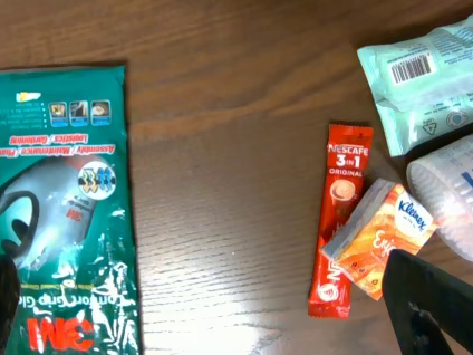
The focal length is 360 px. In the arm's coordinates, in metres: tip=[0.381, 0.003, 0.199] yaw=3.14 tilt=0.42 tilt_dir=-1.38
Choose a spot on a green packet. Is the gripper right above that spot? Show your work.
Green packet: pixel (449, 76)
Where the gripper would land: (217, 189)
Error right in the picture ≈ 0.165 m
Error up in the picture ≈ 0.086 m
Picture right, in the arm's axes = (cos(yaw), sin(yaw)) = (cos(3.14), sin(3.14)) = (-1.000, 0.002)
Picture up, in the arm's axes = (-sin(yaw), cos(yaw)) = (-0.002, -1.000)
Move = error right × picture right + error up × picture up = 0.165 × (-1.000, 0.002) + 0.086 × (-0.002, -1.000) = (-0.165, -0.086) m
New position = tip + move = (0.381, 0.003) + (-0.165, -0.086) = (0.216, -0.083) m
Distance to move = √((-0.165)² + (-0.086)²) = 0.186 m
Lined up (within 0.02 m)? 0.186 ≥ 0.02, so no
